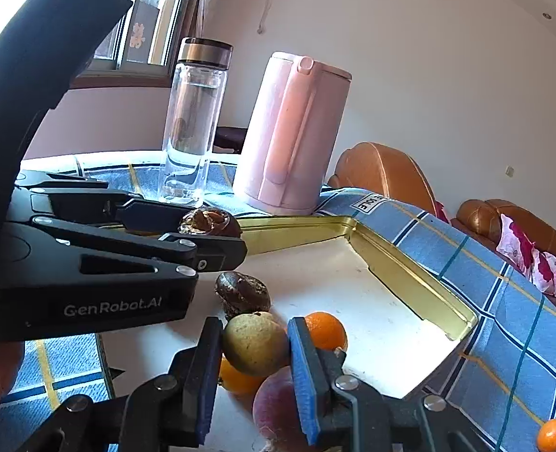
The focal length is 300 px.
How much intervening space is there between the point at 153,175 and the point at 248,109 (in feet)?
7.231

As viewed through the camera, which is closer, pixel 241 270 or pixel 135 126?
pixel 241 270

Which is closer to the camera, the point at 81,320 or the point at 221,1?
the point at 81,320

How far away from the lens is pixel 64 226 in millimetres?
85

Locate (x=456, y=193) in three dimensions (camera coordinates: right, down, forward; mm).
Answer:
(1631, -321, 2344)

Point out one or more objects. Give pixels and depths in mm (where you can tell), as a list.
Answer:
- yellow-green fruit [254,344]: 101 mm
- purple root [280,409]: 112 mm
- blue checked bench [537,328]

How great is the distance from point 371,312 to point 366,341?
4.3cm

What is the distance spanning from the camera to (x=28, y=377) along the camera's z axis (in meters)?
0.109

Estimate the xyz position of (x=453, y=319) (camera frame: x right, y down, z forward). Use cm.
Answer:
(17.4, 8.7, 24.2)

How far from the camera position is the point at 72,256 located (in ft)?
0.232

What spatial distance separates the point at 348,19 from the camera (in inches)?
76.67

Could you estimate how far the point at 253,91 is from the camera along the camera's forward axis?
2.332 meters

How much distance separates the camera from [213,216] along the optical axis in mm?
167

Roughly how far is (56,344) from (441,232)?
18.27 inches

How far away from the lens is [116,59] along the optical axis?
132.0cm

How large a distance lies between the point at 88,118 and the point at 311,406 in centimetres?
159.1

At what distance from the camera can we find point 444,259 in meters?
0.353

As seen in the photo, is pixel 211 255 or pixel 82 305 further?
pixel 211 255
